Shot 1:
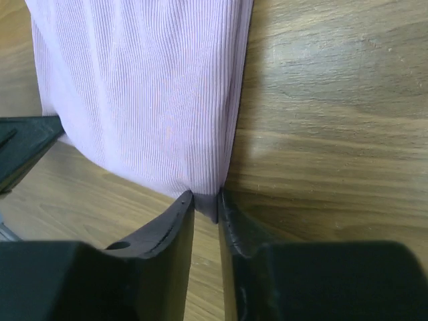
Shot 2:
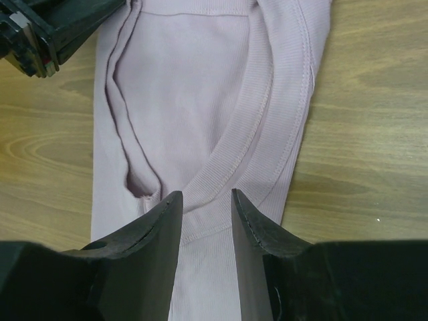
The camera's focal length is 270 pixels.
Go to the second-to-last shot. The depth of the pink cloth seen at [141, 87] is 149 millimeters.
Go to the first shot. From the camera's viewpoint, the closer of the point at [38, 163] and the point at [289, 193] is the point at [289, 193].
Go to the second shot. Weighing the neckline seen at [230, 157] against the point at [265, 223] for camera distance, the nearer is the point at [265, 223].
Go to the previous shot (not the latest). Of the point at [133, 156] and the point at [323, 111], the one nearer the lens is the point at [323, 111].
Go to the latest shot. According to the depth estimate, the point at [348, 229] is 178 millimeters from the camera.
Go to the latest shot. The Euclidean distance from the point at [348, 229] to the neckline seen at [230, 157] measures 98 millimeters.
